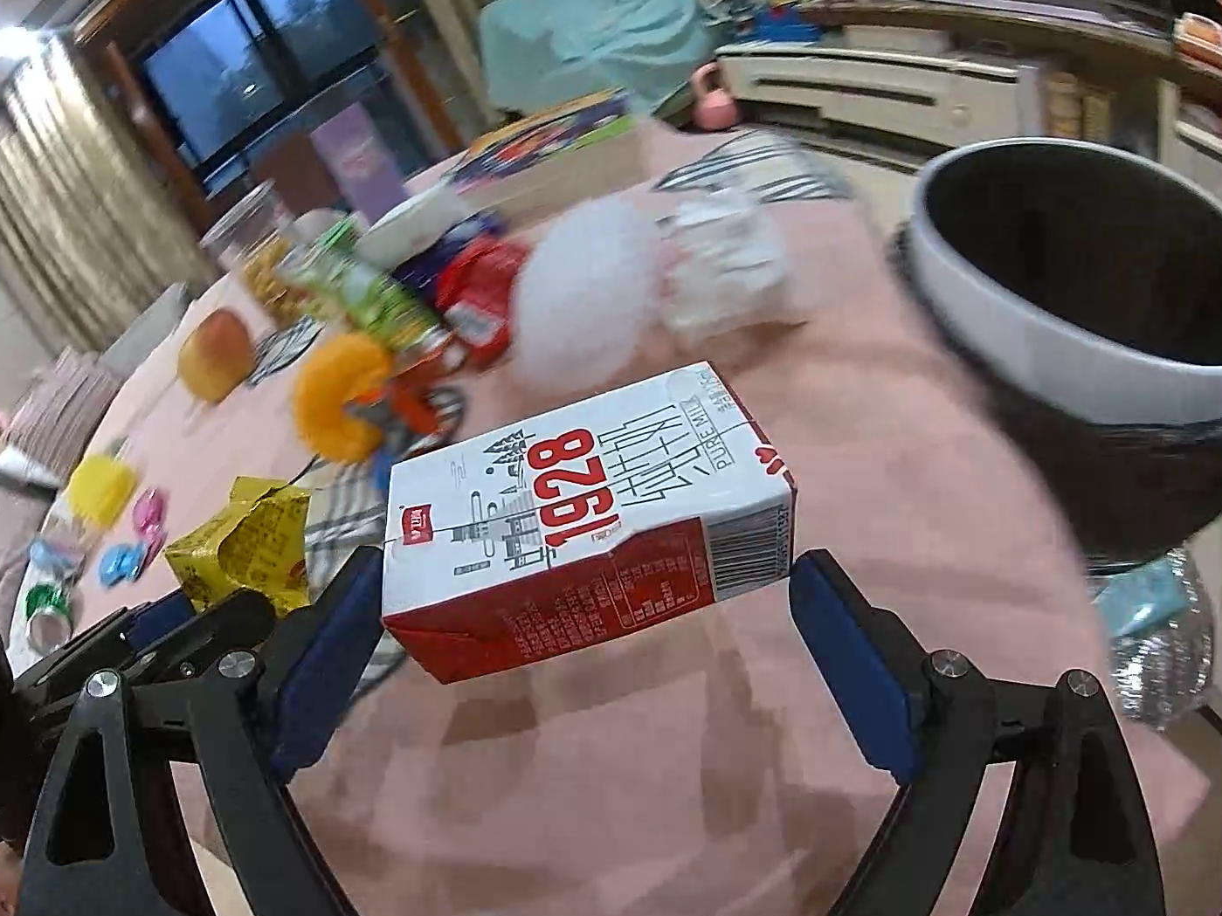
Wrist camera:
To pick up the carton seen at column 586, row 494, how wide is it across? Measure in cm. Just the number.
5.2
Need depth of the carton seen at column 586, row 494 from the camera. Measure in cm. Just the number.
10.3
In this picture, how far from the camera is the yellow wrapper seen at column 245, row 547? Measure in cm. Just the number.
14.7
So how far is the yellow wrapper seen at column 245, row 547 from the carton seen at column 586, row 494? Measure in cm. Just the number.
12.5
